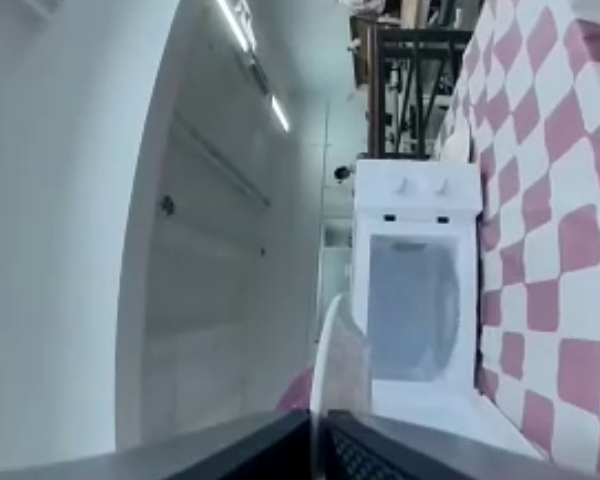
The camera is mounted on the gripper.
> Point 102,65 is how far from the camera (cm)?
About 184.0 centimeters from the camera.
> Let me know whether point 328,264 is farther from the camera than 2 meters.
yep
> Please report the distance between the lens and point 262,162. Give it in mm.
Roughly 5166 millimeters.
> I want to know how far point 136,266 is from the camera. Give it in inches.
Approximately 64.6 inches.
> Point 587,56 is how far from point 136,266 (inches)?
Looks like 71.9 inches.
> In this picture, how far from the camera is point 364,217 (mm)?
It's about 642 millimeters away.
